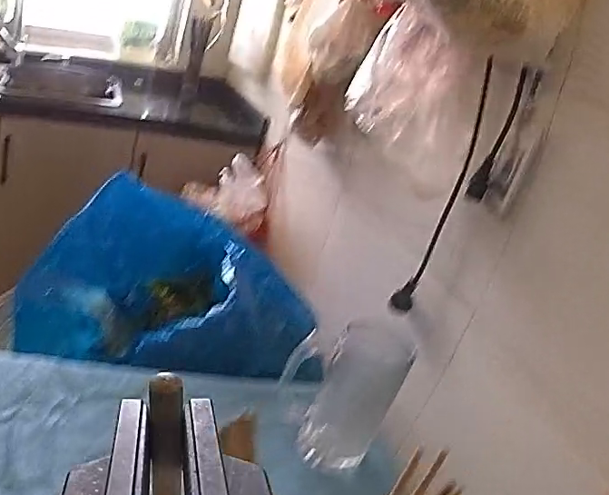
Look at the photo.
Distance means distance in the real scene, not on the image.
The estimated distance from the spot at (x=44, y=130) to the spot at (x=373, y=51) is 96.4 centimetres.
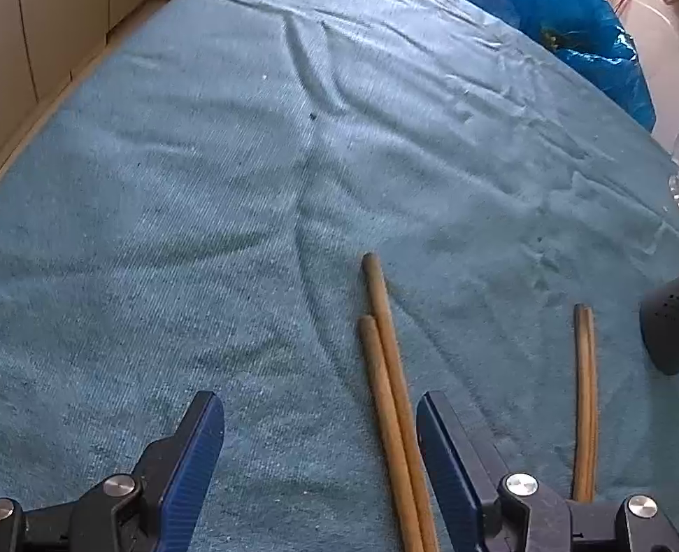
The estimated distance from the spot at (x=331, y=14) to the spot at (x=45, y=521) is 37.2 centimetres.
